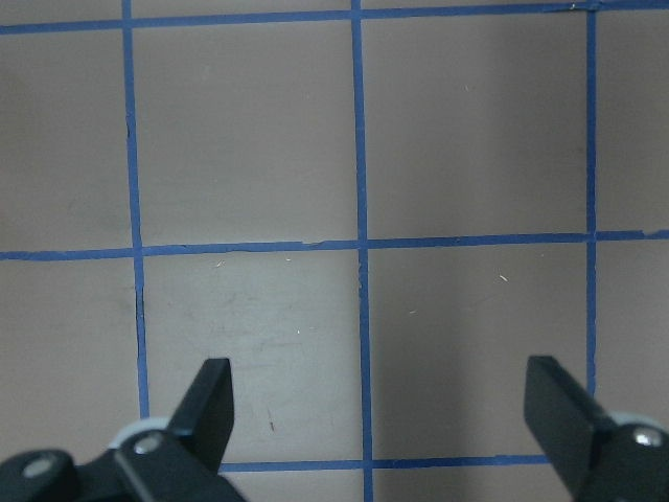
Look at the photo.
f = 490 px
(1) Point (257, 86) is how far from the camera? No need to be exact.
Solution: about 51 cm
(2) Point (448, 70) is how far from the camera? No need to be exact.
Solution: about 51 cm
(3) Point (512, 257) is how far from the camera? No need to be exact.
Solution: about 52 cm
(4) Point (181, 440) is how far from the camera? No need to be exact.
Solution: about 11 cm
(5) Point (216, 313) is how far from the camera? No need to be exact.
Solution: about 52 cm
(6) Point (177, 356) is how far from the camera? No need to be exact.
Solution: about 53 cm
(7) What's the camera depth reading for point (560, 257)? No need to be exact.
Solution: about 52 cm
